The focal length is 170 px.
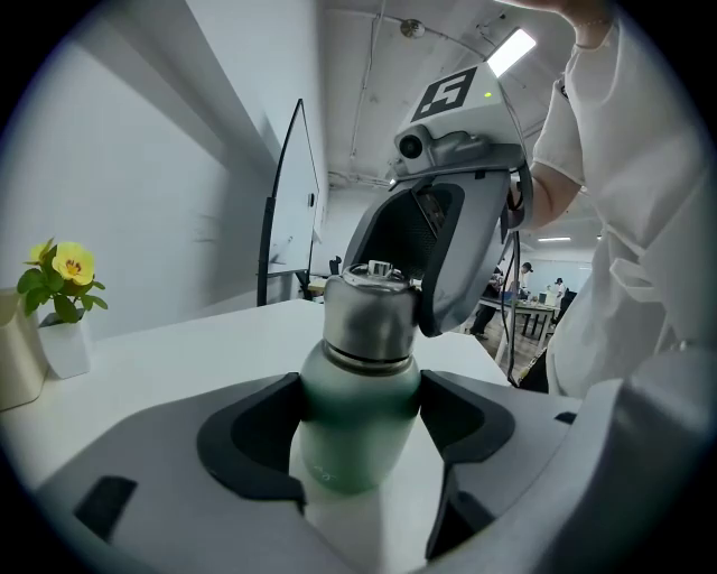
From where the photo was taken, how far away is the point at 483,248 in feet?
0.190

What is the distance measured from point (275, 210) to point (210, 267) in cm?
41.9

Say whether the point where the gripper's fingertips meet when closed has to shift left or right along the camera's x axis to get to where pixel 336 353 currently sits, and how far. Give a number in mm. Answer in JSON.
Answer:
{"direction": "left", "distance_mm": 20}

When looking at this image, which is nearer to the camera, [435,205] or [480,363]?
[435,205]

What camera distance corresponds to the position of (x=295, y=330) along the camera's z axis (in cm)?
34.7

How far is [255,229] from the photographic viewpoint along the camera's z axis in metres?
1.026

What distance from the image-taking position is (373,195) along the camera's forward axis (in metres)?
4.643

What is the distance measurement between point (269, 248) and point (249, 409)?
0.706 m

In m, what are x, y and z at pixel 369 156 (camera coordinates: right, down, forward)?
(0.223, -2.841, 3.113)

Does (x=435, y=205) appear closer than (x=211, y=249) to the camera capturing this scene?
Yes

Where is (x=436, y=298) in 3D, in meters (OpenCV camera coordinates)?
(0.030, 0.004, 0.062)

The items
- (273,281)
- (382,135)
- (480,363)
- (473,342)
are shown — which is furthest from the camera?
(382,135)

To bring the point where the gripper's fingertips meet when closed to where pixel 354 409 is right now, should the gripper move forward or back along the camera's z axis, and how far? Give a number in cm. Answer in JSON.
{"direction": "back", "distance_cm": 3.6}

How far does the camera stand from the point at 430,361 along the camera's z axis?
0.899 ft

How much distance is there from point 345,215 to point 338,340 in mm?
4984

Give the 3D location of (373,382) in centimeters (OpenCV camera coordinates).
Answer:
(0.7, 4.8, 7.8)

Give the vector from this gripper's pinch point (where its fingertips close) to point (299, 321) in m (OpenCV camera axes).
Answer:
(-0.156, 0.032, 0.295)

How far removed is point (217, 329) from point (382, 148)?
3.919 metres

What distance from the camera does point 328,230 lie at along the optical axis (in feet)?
15.029

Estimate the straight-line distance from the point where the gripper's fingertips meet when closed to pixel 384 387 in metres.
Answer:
0.032

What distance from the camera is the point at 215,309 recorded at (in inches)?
27.76

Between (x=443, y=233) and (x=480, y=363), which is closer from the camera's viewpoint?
(x=443, y=233)

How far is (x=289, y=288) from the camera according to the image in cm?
222.6

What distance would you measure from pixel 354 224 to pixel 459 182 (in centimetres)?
491.4

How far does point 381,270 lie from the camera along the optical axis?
8.5cm

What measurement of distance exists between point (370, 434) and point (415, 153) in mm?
187

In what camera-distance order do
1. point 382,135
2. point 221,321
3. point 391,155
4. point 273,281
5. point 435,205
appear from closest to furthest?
point 435,205, point 221,321, point 273,281, point 382,135, point 391,155
